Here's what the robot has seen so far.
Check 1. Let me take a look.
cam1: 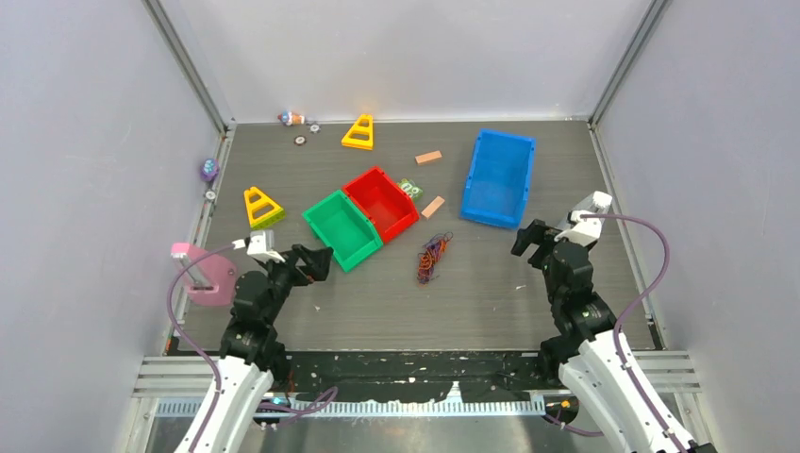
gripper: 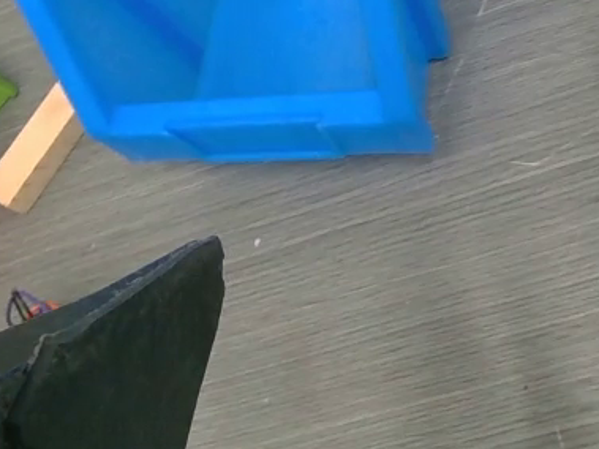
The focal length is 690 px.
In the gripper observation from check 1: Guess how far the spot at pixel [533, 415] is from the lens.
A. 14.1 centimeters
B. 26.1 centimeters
B.
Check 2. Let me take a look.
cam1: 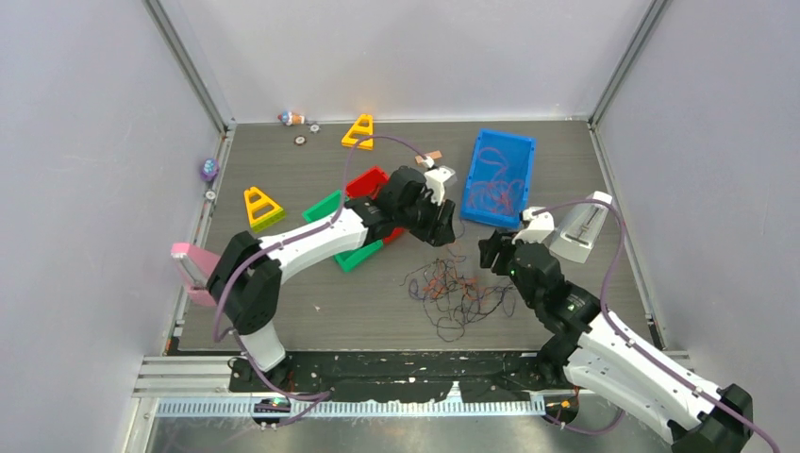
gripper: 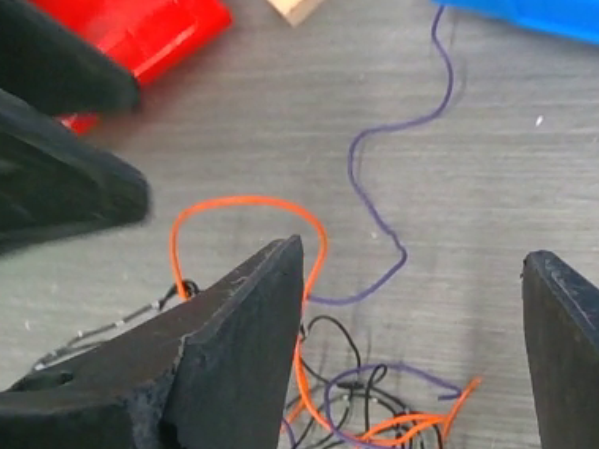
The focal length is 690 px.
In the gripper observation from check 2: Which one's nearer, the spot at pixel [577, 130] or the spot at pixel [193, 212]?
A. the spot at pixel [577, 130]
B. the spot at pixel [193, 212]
A.
